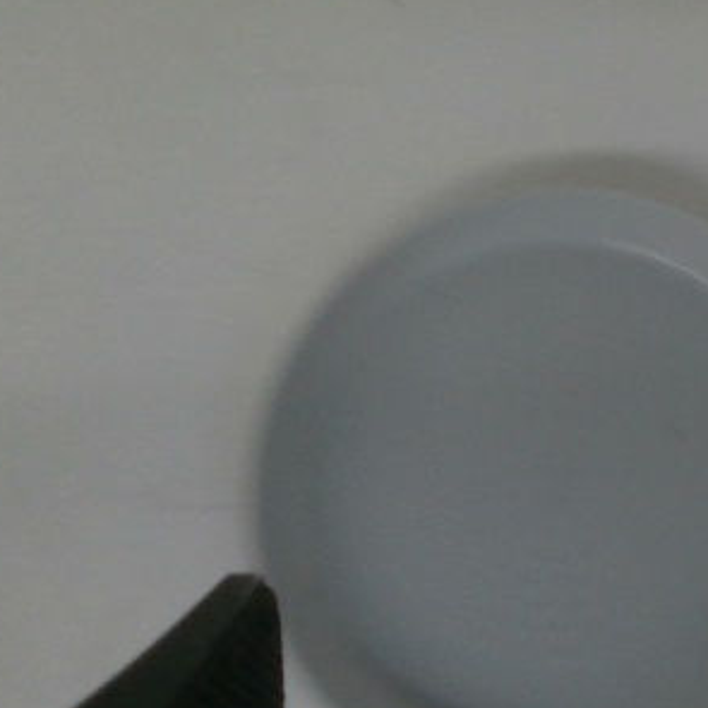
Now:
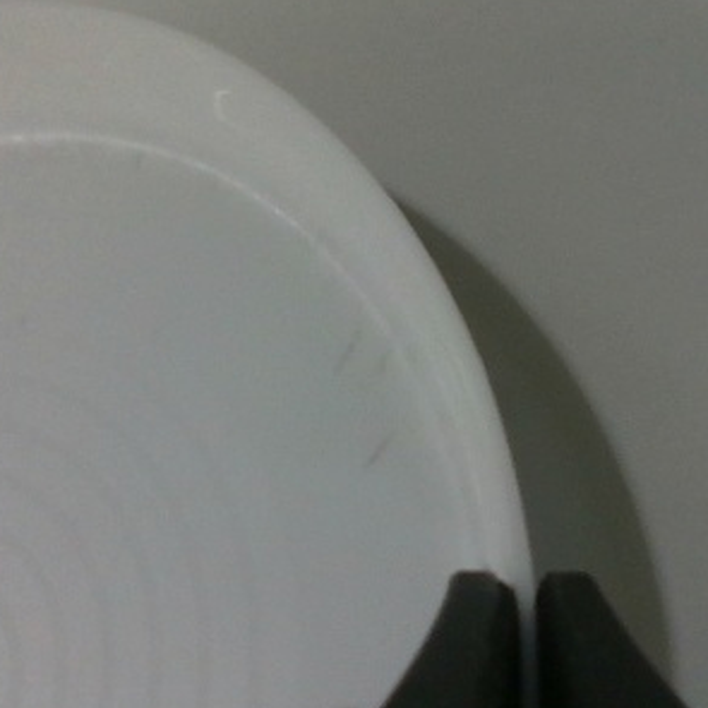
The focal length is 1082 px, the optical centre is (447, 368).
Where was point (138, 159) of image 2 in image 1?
out of view
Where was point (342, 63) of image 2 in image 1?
out of view
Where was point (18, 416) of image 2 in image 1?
out of view
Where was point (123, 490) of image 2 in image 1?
out of view
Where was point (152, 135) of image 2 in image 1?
out of view
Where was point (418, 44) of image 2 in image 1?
out of view
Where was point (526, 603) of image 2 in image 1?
on the gripper
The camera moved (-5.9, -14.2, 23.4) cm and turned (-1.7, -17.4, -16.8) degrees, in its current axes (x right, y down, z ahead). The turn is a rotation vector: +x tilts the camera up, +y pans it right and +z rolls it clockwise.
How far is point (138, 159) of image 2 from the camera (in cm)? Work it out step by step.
Match in image 1: out of view, so can't triangulate
Depth ≈ 17.5 cm
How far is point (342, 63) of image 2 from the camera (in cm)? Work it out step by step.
Match in image 1: out of view, so can't triangulate
Depth ≈ 19.3 cm
